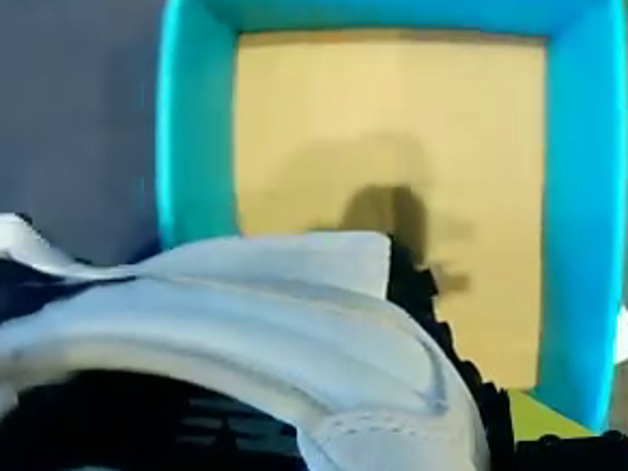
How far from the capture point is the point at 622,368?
1.167m

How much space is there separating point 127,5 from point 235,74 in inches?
6.26

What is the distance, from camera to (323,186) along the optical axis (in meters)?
0.401

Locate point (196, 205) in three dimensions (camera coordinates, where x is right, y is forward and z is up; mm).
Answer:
(-87, 326, 21)

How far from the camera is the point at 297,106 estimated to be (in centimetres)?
39.3

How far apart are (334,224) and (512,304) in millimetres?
183

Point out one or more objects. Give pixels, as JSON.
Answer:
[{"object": "white sneaker", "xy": [220, 330]}]

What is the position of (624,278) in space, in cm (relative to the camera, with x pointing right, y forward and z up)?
(91.6, 111.9, -13.9)

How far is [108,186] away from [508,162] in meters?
0.395

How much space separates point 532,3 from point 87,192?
17.73 inches

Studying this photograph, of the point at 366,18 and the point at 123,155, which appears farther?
the point at 123,155

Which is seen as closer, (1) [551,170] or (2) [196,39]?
(2) [196,39]

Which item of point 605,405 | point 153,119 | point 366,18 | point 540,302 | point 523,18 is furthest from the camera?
point 153,119

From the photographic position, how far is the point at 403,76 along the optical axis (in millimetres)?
374

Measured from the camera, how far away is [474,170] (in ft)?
1.241

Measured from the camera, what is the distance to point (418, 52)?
368mm

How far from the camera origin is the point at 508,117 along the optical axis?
0.365 m

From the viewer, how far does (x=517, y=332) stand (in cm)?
39.7
